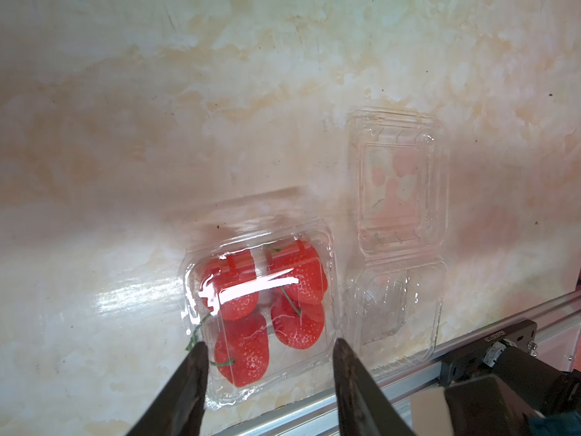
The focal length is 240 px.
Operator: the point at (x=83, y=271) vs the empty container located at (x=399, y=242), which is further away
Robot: It's the empty container located at (x=399, y=242).
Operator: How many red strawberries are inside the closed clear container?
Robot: There are four red strawberries inside the closed clear container.
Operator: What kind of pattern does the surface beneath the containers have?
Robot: The surface has a mottled, marble-like pattern of cream and tan patches.
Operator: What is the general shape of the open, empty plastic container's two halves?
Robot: Each half is roughly rectangular with rounded corners.
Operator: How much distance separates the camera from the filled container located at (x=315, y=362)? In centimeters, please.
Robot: Depth: 23.0 cm.
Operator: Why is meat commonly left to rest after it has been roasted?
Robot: Resting allows the juices to settle within the meat, so that less is lost when it is carved.
